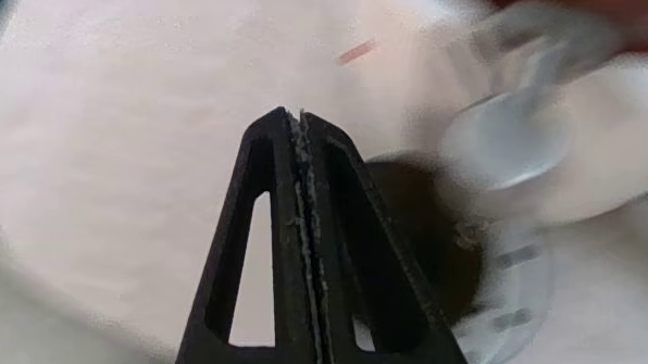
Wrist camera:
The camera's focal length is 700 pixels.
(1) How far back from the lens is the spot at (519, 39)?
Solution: Somewhere near 21 centimeters.
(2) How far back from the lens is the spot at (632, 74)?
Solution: Somewhere near 22 centimeters.
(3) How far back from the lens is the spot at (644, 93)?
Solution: Somewhere near 23 centimeters.
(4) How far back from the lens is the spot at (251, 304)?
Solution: Somewhere near 44 centimeters.
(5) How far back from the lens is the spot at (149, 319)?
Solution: Somewhere near 46 centimeters.
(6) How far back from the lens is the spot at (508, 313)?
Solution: Somewhere near 39 centimeters.
